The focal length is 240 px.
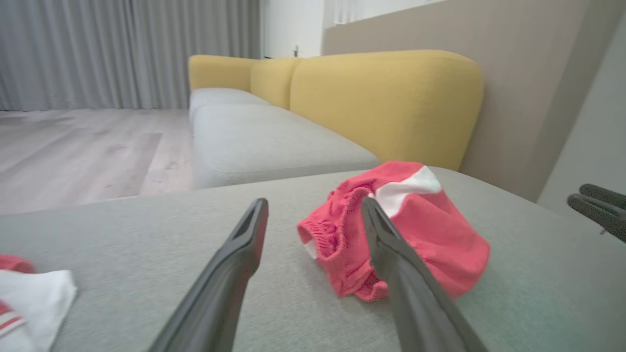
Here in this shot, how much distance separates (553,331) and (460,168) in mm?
798

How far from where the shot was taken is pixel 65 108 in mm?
2630

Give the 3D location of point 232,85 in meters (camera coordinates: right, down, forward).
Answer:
(-0.859, -1.083, 2.542)

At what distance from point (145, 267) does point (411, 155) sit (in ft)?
2.497

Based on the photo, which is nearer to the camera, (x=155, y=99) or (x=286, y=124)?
(x=286, y=124)

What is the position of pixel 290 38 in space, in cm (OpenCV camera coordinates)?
(-21.2, -141.9, 226.5)

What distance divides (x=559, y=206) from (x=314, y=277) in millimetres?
1066

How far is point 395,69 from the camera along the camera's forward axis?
2.599 ft

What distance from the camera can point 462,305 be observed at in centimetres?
23.2

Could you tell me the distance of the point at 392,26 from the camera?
1.152m

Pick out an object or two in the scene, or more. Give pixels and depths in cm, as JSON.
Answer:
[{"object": "garment", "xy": [430, 230], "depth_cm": 23.5}]

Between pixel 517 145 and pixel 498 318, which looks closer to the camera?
pixel 498 318

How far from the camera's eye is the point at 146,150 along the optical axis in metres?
1.626

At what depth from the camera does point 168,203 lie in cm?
34.5

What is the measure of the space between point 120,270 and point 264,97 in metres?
2.087

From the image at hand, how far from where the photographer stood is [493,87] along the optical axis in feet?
2.560

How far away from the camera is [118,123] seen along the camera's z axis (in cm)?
222.6

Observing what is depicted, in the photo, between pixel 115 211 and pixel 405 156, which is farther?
pixel 405 156
